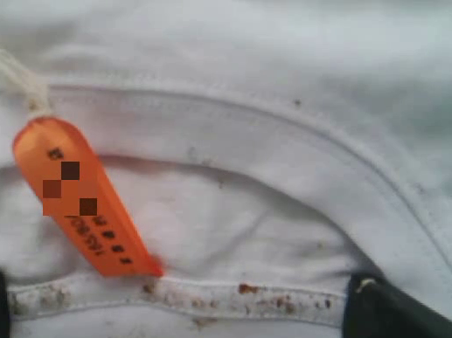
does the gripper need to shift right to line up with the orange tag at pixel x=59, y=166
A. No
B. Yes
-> A
